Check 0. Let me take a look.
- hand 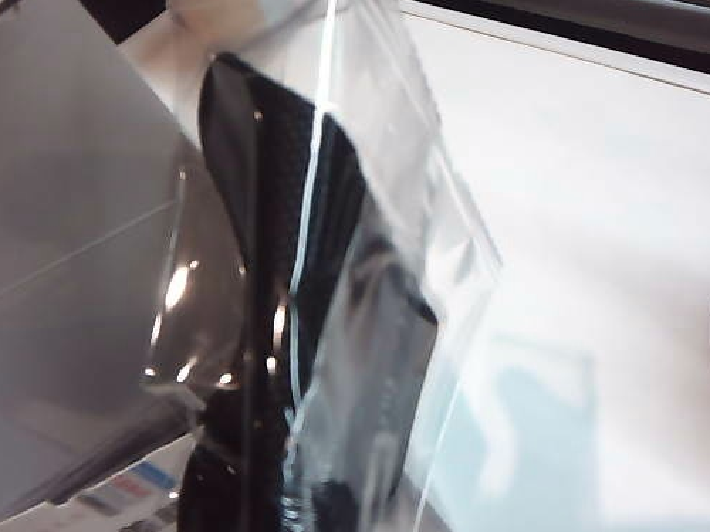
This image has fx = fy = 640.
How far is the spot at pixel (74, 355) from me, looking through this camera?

about 22.7 cm

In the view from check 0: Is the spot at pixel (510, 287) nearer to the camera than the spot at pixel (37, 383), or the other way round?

the spot at pixel (37, 383)

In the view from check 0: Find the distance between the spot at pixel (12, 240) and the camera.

about 18.6 cm

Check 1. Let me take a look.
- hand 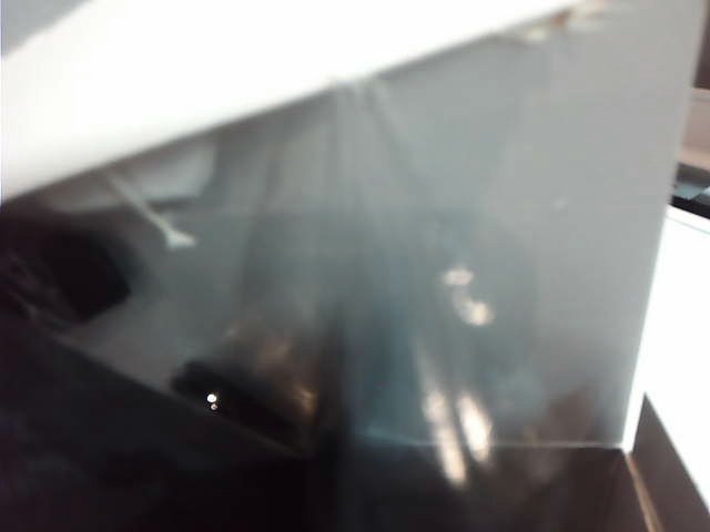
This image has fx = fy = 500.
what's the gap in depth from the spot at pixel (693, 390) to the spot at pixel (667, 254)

about 9.1 cm

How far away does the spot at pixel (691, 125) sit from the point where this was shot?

about 47.5 cm

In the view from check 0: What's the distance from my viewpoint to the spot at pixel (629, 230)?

about 33.9 cm

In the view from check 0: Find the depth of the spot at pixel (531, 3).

about 47.6 cm

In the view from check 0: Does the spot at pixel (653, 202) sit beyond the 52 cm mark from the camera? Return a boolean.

false

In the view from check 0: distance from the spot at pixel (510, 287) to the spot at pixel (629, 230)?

about 6.9 cm

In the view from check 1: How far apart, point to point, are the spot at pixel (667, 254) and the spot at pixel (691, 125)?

about 18.5 cm

